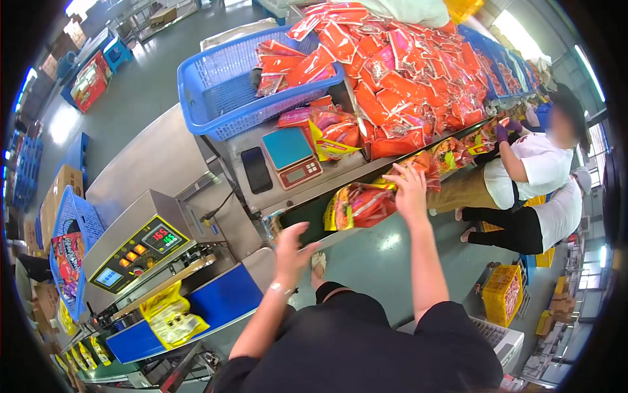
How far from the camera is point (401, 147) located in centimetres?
71.0

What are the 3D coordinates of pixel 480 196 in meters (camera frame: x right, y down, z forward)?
(0.919, -0.012, 0.819)

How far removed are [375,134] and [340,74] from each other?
28.2 cm

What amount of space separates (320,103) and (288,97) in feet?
0.560

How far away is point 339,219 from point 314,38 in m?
0.734

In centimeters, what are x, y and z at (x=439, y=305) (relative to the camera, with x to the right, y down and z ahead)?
(25.0, 21.0, 29.6)

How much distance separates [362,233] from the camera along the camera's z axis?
4.403 feet

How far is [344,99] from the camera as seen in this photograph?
2.463 feet

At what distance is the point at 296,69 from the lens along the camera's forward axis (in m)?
0.659

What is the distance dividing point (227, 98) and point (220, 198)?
436 mm

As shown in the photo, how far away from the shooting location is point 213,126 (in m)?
0.541

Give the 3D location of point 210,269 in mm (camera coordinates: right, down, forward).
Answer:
(-371, 259, 637)

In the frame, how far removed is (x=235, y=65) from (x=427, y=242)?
970 mm

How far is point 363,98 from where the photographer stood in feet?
2.220

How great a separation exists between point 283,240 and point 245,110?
42.3 centimetres

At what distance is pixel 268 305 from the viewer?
15.04 inches

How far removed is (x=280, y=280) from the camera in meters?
0.406

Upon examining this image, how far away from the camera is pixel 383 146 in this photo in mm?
718
